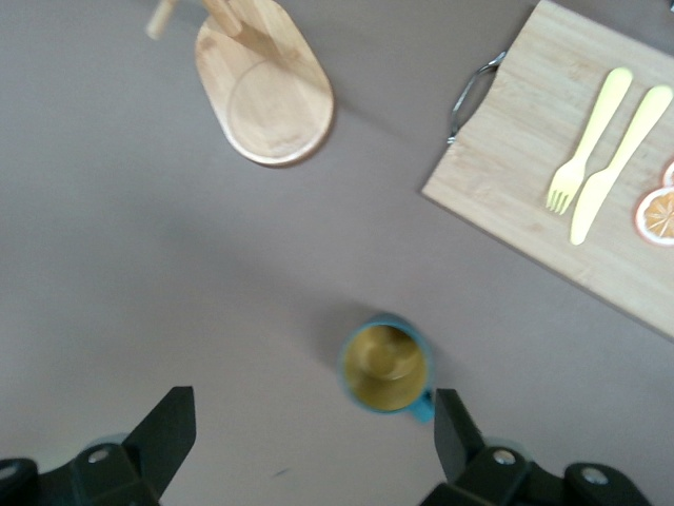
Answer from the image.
> Which has the larger distance to the camera, the spot at pixel x=165, y=374 or the spot at pixel x=519, y=419?
spot at pixel x=165, y=374
> I'd like to know the distance between the spot at pixel x=150, y=244 and the spot at pixel x=251, y=83. Use centimetres. Leave out the unit.
23.5
> Find the depth of the spot at pixel x=31, y=59. Use centimetres. Leave out the unit.
55.6
> From the camera, how far is the spot at pixel x=150, y=244 (centimetres)? Leave out the unit.
51.5
